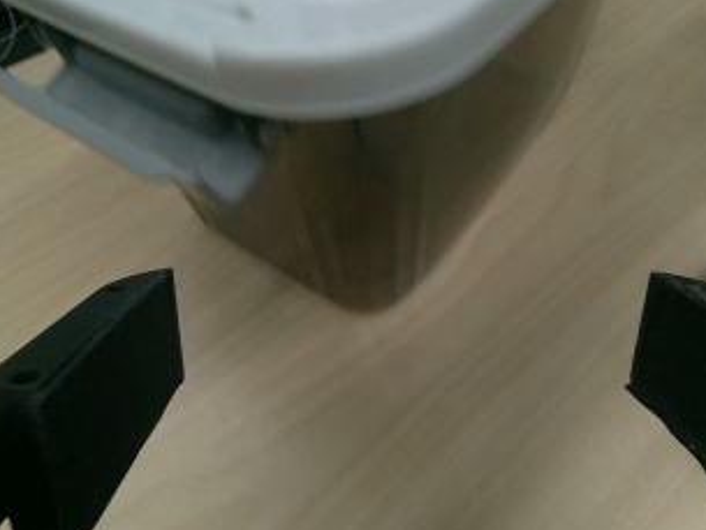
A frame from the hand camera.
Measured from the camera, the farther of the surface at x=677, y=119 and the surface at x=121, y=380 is the surface at x=677, y=119.
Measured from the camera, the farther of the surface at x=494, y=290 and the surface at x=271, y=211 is the surface at x=494, y=290.
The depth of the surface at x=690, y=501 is 16.3 centimeters.
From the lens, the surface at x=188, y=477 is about 18.3 centimeters away.
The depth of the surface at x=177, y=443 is 19.1 centimeters.
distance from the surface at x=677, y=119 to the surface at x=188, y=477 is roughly 29.7 centimeters
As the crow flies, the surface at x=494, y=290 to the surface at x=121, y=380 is 17.1 centimeters.
